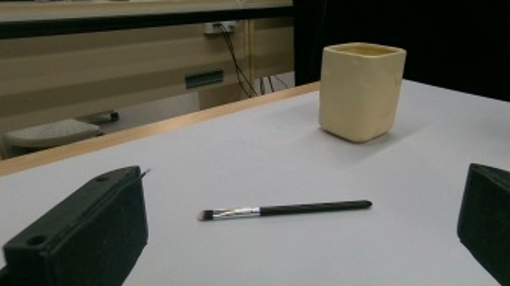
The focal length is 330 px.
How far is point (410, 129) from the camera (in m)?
0.458
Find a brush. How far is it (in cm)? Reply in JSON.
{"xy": [286, 209], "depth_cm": 29.1}
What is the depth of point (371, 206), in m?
0.301
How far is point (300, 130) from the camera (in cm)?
45.7
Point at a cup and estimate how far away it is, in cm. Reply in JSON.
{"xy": [360, 91], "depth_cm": 37.9}
